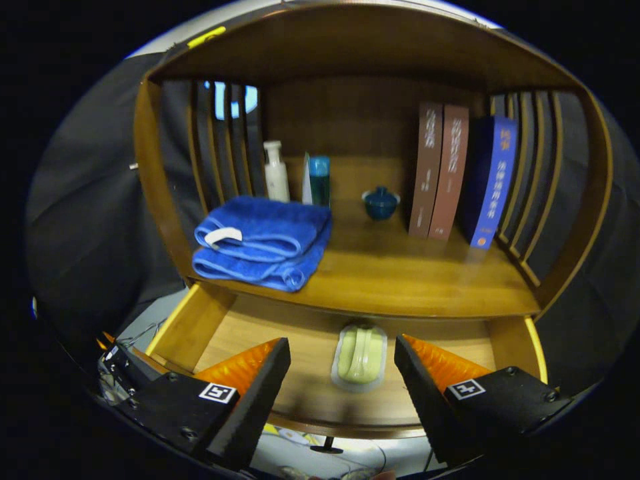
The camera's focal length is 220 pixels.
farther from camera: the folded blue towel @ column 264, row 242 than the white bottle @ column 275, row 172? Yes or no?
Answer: no
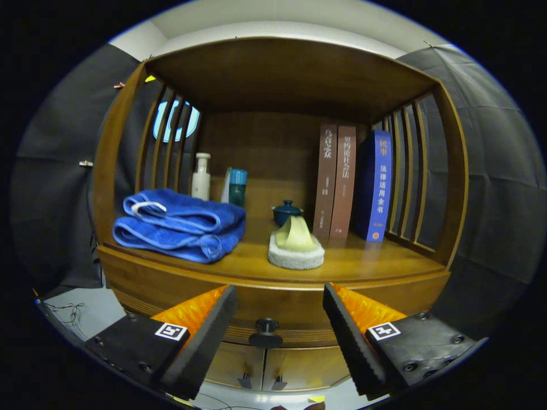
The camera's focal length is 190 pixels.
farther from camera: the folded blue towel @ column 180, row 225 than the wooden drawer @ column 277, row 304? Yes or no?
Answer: yes
